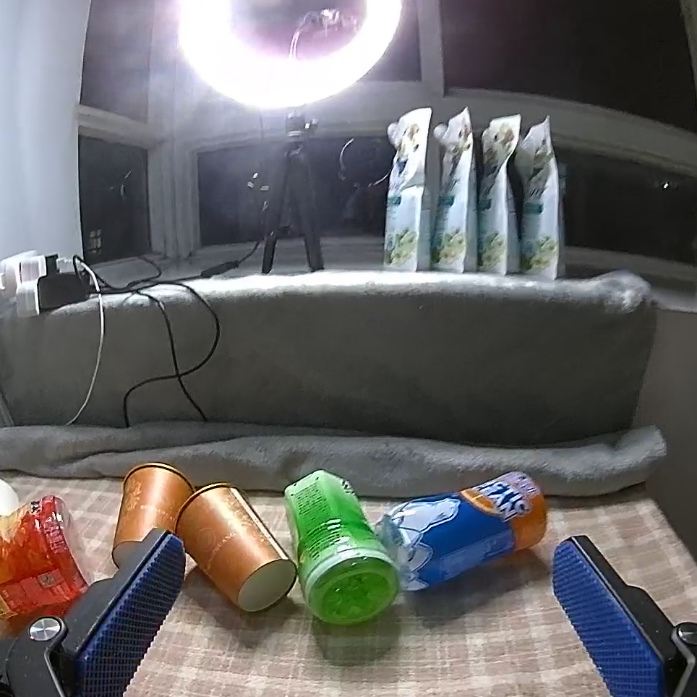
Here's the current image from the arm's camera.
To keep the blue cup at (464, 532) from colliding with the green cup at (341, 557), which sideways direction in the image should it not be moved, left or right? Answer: left
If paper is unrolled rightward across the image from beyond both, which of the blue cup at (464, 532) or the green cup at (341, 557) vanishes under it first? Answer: the green cup
